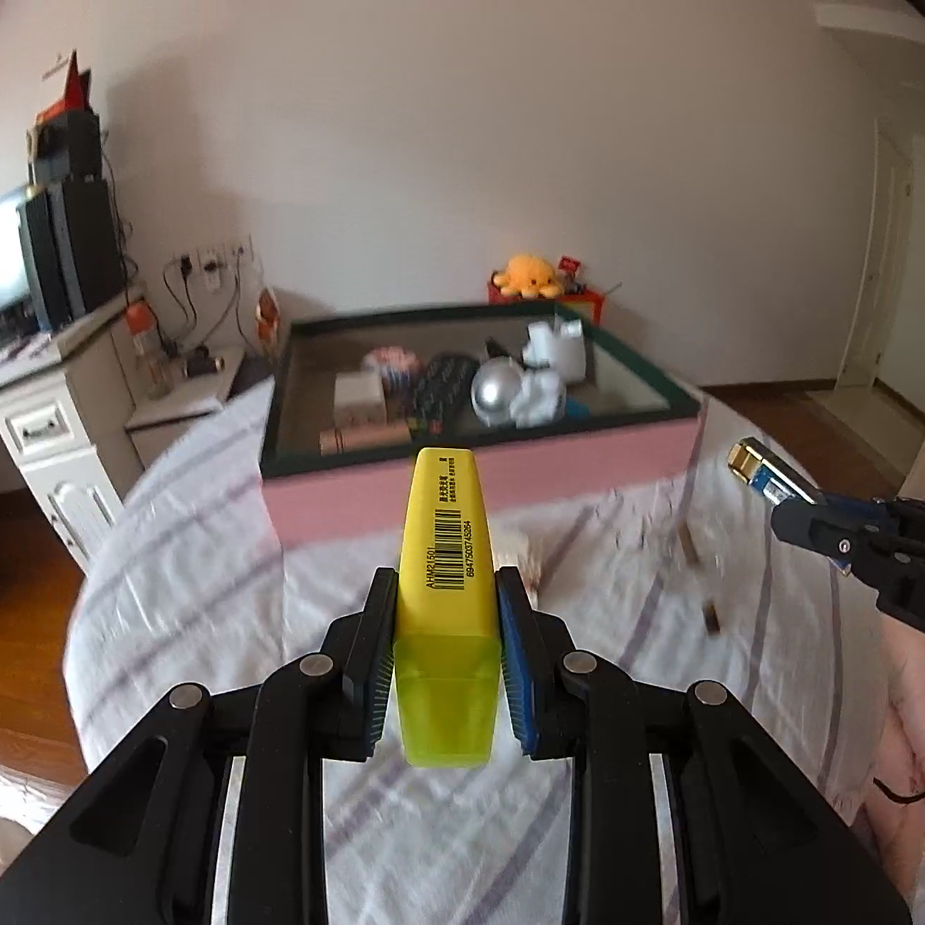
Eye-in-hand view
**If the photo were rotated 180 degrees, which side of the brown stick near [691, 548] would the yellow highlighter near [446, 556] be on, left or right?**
Right

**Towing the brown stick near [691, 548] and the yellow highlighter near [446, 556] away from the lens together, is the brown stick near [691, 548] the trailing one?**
No

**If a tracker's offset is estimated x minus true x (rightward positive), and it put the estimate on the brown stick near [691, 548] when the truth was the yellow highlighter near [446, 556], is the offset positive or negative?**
Positive

